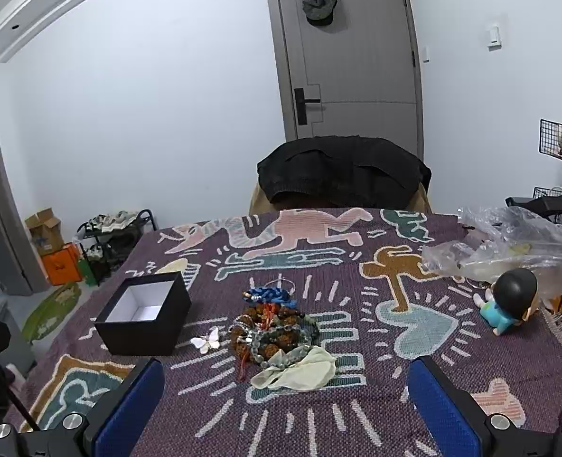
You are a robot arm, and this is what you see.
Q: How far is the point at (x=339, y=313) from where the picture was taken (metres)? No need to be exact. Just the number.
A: 0.4
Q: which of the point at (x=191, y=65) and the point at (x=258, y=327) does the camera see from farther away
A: point at (x=191, y=65)
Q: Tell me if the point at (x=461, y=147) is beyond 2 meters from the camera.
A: No.
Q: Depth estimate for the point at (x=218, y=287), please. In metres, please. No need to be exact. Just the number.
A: 0.5
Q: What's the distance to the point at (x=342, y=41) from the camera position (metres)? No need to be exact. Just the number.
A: 1.5
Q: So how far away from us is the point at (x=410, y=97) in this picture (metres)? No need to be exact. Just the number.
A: 1.6
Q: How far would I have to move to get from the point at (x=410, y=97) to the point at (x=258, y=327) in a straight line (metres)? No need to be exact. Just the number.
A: 1.8
